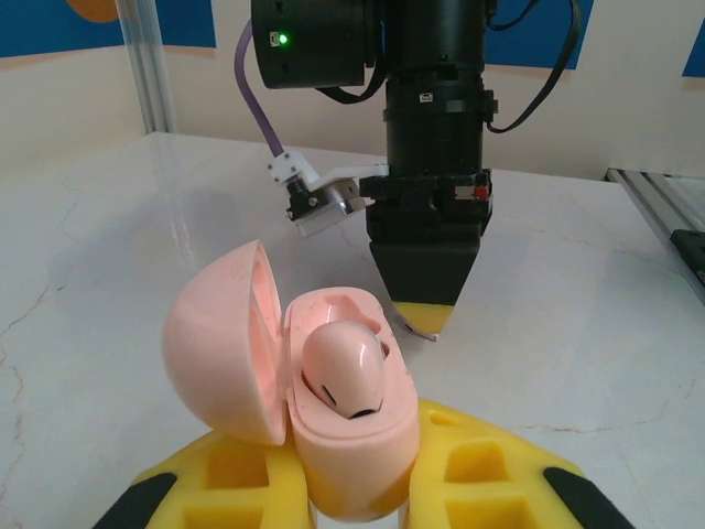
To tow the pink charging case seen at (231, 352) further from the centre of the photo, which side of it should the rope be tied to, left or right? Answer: left
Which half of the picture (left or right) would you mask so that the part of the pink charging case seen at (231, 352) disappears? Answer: left
